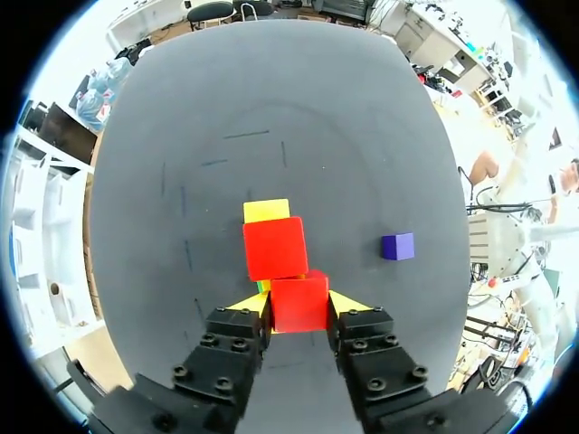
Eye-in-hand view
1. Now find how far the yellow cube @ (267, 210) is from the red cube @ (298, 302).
6.3 cm
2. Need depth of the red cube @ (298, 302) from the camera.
9.3 cm
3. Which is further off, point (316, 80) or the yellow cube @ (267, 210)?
Point (316, 80)
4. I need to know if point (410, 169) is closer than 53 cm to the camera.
Yes
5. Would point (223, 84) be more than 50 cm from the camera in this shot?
No
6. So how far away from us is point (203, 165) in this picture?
20.9 cm
